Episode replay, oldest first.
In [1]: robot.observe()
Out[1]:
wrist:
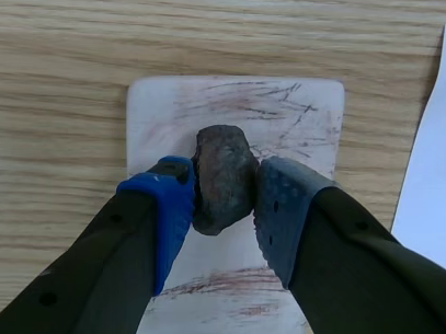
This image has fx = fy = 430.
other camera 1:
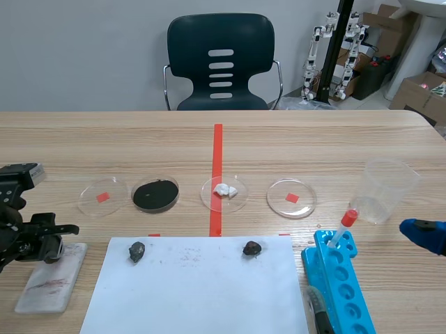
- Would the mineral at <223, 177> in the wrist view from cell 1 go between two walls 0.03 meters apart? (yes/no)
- Yes.
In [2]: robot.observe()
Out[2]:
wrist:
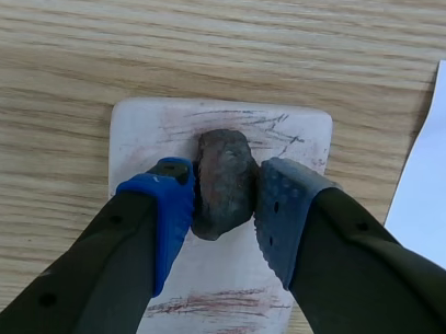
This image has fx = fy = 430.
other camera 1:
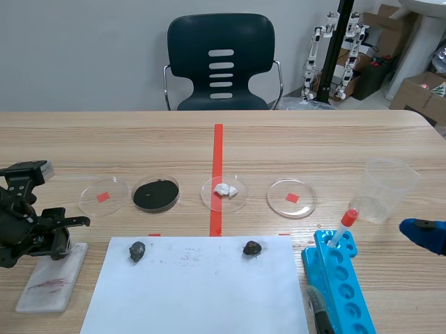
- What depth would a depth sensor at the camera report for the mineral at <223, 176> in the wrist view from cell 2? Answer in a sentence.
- From the lens, the mineral at <223, 176> in the wrist view from cell 2 is about 0.131 meters away.
